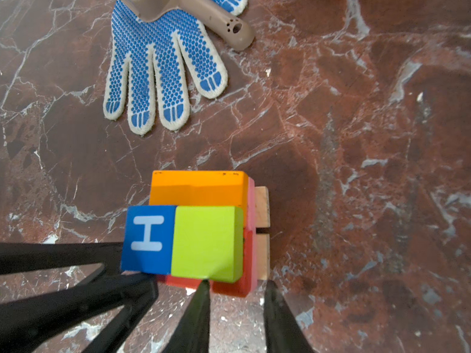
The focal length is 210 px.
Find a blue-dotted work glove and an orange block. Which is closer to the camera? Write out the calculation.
Blue-dotted work glove: at (149, 46), depth ~ 20.3 cm
Orange block: at (178, 187), depth ~ 12.0 cm
Compare the depths: 12.0 < 20.3
Answer: orange block
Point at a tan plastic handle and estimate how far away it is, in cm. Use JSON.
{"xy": [237, 32], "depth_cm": 17.4}
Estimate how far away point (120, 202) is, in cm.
18.5
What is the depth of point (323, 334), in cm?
12.3
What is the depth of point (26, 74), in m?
0.267
